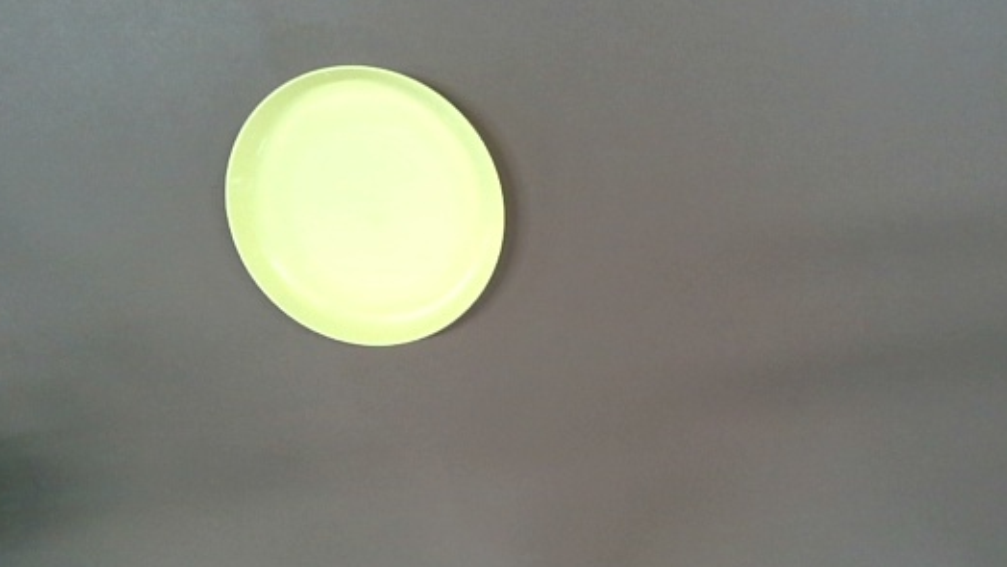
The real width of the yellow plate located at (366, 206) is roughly 0.19 meters.
